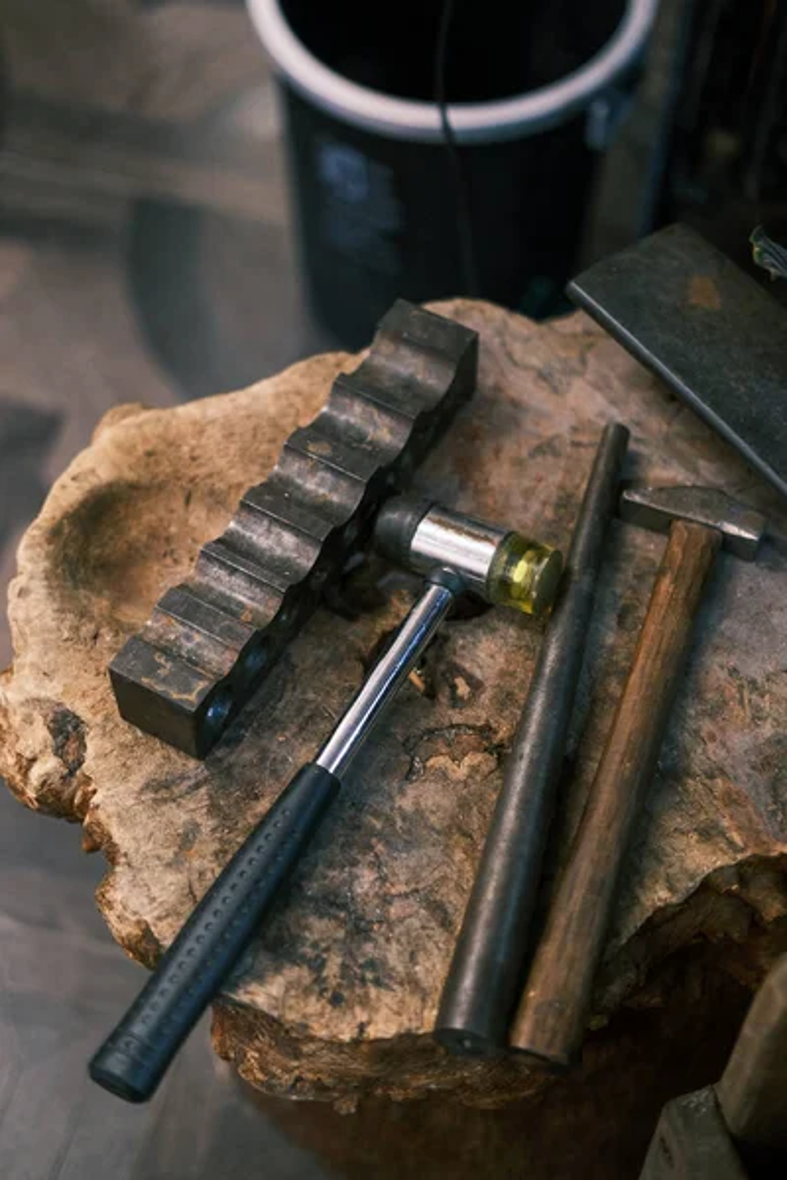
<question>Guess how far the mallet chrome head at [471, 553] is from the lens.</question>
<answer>86.8 cm</answer>
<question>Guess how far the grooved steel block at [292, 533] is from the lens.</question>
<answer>86.5 cm</answer>
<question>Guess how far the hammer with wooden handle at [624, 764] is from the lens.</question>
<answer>82.3 cm</answer>
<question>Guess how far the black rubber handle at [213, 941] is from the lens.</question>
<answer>77.7 cm</answer>
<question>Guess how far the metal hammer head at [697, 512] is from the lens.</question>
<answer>90.0 cm</answer>
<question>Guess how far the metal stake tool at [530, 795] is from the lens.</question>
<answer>81.1 cm</answer>
